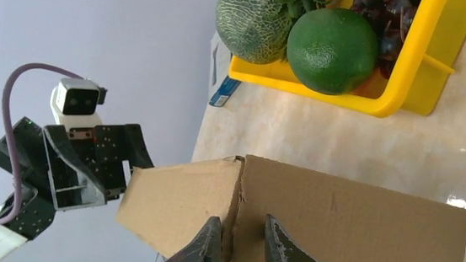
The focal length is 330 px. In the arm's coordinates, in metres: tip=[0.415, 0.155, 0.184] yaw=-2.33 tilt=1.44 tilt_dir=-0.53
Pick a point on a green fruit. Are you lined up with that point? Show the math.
Green fruit: at (332, 48)
Where the gripper would land, going straight down: (321, 236)
Gap right in the picture ≈ 0.002 m
Gap up in the picture ≈ 0.143 m
Picture right, in the arm's axes = (cos(yaw), sin(yaw)) = (cos(-2.33), sin(-2.33)) = (-0.688, -0.725)
Picture up, in the arm's axes = (-sin(yaw), cos(yaw)) = (0.725, -0.688)
Move = gap right × picture right + gap up × picture up = 0.002 × (-0.688, -0.725) + 0.143 × (0.725, -0.688) = (0.102, -0.100) m
Target = tip + move = (0.415, 0.155) + (0.102, -0.100) = (0.517, 0.055) m
Length of the move = √(0.102² + (-0.100)²) = 0.143 m
Lined up (within 0.02 m)? 0.143 ≥ 0.02, so no
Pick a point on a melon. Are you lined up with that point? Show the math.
Melon: at (253, 8)
Where the gripper would land, going straight down: (321, 236)
Gap right in the picture ≈ -0.117 m
Gap up in the picture ≈ 0.323 m
Picture right, in the arm's axes = (cos(yaw), sin(yaw)) = (cos(-2.33), sin(-2.33)) = (-0.688, -0.725)
Picture up, in the arm's axes = (-sin(yaw), cos(yaw)) = (0.725, -0.688)
Move = gap right × picture right + gap up × picture up = -0.117 × (-0.688, -0.725) + 0.323 × (0.725, -0.688) = (0.315, -0.137) m
Target = tip + move = (0.415, 0.155) + (0.315, -0.137) = (0.730, 0.018) m
Length of the move = √(0.315² + (-0.137)²) = 0.344 m
Lined up (within 0.02 m)? 0.344 ≥ 0.02, so no
